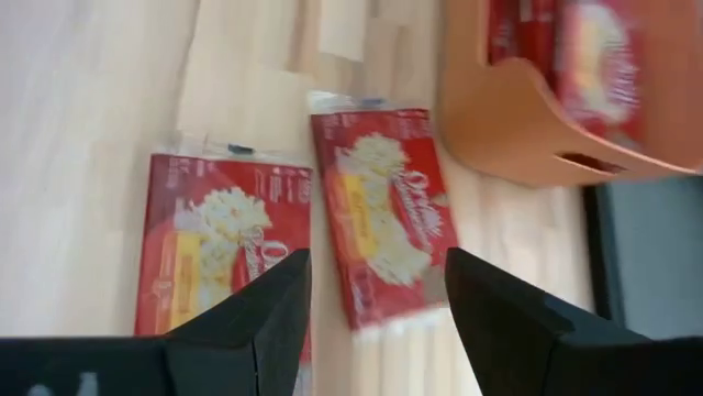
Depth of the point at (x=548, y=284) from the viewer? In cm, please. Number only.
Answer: 33.2
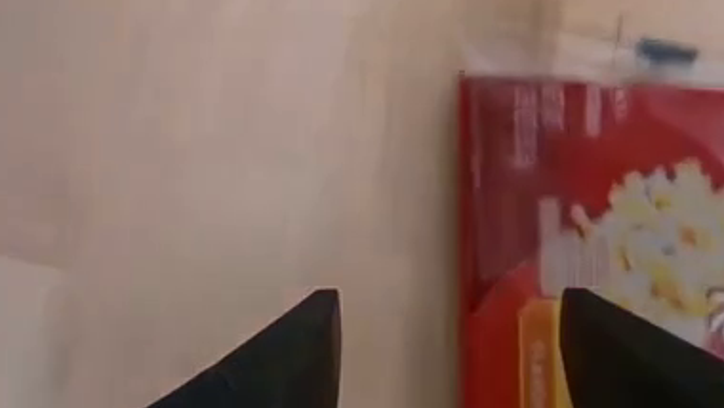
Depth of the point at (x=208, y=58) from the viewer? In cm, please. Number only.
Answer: 14.3
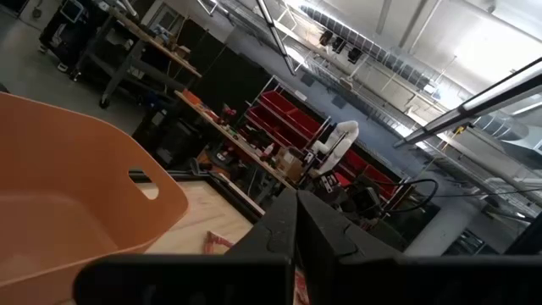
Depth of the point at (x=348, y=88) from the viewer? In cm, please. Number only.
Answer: 471.2
